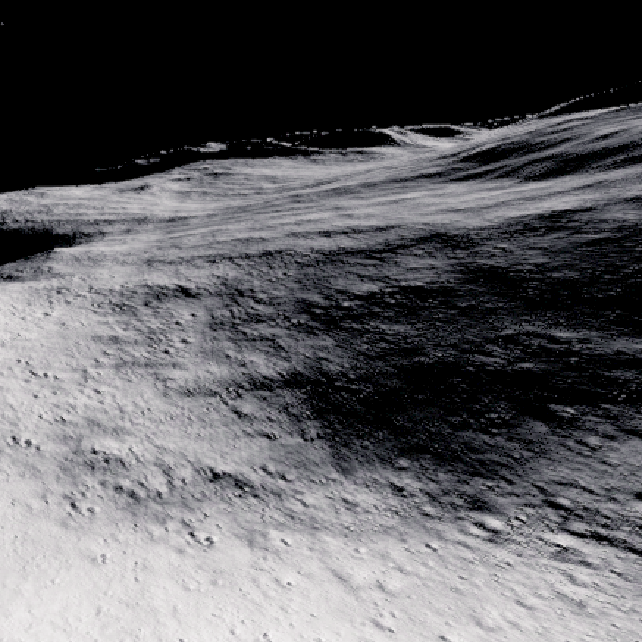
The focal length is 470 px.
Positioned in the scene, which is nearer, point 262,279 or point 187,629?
point 187,629

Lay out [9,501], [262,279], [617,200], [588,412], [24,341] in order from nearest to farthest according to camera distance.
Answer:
[9,501], [588,412], [24,341], [262,279], [617,200]

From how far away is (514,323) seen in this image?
50.2m

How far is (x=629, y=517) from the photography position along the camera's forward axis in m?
27.4

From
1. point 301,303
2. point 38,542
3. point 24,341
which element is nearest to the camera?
point 38,542

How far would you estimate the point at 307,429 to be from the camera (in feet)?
129

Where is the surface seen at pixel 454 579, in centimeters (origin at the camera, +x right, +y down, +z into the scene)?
(674, 1335, 2431)

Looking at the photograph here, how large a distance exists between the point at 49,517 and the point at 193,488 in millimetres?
9088

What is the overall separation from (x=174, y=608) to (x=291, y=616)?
563 cm

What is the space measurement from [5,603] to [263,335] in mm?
36907

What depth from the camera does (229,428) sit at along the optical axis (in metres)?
38.5

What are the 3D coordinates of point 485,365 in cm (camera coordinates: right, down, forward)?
(1478, 422, 4460)

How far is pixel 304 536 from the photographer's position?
2816 cm

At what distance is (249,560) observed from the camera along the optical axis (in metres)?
25.6

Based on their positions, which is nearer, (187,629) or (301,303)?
(187,629)

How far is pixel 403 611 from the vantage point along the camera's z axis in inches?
859

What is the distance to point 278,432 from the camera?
3869 cm

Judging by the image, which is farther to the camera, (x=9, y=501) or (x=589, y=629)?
(x=9, y=501)

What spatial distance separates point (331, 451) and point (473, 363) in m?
16.8

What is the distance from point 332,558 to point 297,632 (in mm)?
6109

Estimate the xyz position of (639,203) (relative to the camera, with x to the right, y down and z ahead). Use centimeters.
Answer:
(4605, -1682, 7483)

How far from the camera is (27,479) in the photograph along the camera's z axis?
2906 centimetres

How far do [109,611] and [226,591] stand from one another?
566 cm
